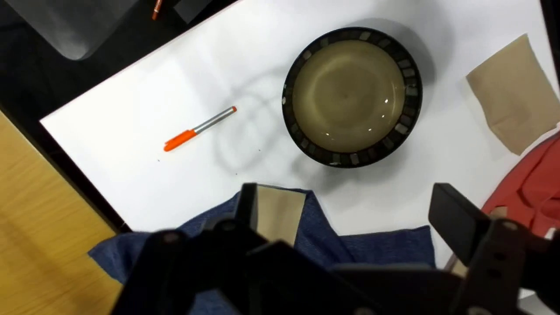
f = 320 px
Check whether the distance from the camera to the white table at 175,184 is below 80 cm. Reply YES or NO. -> YES
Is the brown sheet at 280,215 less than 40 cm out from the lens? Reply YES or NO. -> NO
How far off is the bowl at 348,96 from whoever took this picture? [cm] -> ~50.8 cm
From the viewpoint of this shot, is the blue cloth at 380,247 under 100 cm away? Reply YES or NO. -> YES
